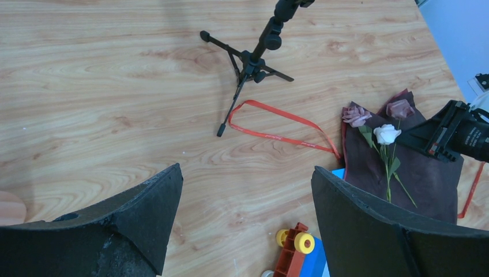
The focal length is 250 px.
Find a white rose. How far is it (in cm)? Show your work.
Position in the image: (386, 133)
Opposite edges: (384, 125), (392, 142)
Size in pixels = sqrt((392 - 384)**2 + (142 - 125)**2) = 19 px
Physical size ~ 3.7 cm
Distance from the camera = focal length * physical size / size in pixels = 250 * 3.7 / 19 = 48.7 cm
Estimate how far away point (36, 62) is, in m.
0.352
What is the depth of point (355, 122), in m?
0.466
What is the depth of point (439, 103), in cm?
61.7
